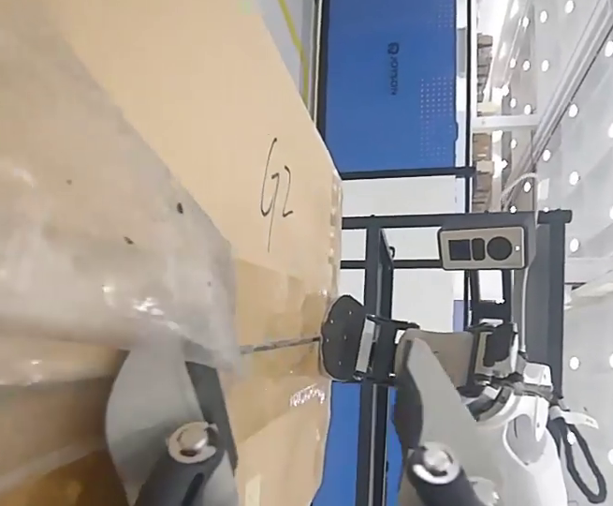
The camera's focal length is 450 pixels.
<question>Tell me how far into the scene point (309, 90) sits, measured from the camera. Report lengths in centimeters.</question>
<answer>It's 348.5 cm away.</answer>
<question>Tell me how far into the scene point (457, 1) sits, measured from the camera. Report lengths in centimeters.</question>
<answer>It's 344.2 cm away.</answer>
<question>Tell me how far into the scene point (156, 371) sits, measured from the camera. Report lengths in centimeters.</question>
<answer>It's 9.7 cm away.</answer>
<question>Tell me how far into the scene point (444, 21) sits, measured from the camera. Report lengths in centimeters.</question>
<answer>It's 343.2 cm away.</answer>
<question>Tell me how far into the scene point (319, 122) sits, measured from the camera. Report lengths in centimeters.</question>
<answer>It's 349.0 cm away.</answer>
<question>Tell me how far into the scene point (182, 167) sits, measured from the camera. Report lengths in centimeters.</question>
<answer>It's 12.7 cm away.</answer>
